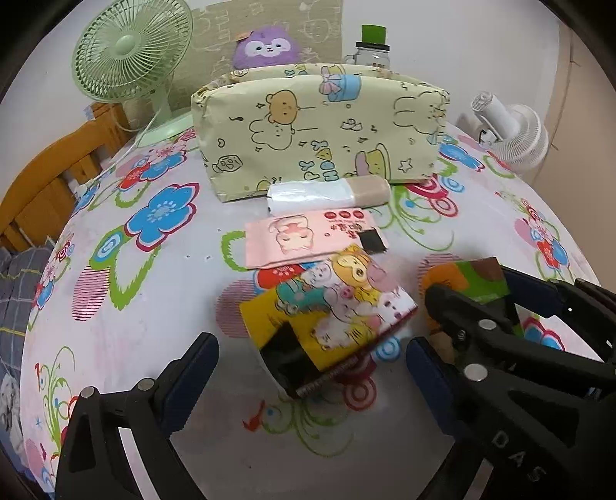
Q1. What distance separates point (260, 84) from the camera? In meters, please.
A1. 0.112 meters

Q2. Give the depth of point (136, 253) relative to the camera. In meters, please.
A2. 0.162 meters

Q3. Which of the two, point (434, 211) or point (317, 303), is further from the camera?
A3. point (434, 211)

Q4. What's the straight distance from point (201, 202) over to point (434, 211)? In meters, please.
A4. 0.208 meters

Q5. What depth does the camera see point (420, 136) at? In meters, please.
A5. 0.156 meters

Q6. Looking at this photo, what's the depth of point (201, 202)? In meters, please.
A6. 0.196 meters

